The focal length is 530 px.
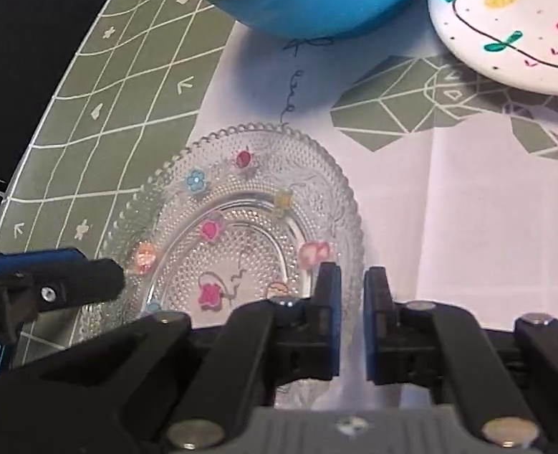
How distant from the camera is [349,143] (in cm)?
21.8

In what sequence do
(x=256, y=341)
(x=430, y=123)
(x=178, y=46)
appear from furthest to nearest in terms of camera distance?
1. (x=178, y=46)
2. (x=430, y=123)
3. (x=256, y=341)

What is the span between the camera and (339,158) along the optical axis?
217 mm

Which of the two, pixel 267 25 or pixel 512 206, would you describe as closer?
pixel 512 206

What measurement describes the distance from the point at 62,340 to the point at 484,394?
10.67 inches

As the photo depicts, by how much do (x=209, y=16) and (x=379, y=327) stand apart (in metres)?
0.302

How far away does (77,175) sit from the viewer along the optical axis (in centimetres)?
35.4

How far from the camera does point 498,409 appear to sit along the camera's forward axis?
0.203 feet

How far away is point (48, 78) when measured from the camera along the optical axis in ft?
1.556

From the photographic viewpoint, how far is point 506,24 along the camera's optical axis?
18.6cm

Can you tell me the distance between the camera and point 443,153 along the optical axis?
0.188 m

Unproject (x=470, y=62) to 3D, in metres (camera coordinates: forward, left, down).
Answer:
(0.181, -0.070, -0.059)

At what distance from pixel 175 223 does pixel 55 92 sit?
290 mm

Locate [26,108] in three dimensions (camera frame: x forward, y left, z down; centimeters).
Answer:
(45.8, 24.0, -10.2)

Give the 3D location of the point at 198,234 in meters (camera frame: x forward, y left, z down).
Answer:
(0.215, 0.032, 0.004)

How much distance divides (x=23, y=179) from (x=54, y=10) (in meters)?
0.202

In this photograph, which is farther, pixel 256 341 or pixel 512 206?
pixel 512 206

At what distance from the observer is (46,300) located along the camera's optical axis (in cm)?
20.8

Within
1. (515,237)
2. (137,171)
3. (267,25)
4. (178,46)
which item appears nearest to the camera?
(515,237)

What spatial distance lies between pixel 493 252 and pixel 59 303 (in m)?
0.172

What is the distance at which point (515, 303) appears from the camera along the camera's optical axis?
151mm

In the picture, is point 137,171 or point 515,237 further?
point 137,171

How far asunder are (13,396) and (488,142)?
166mm
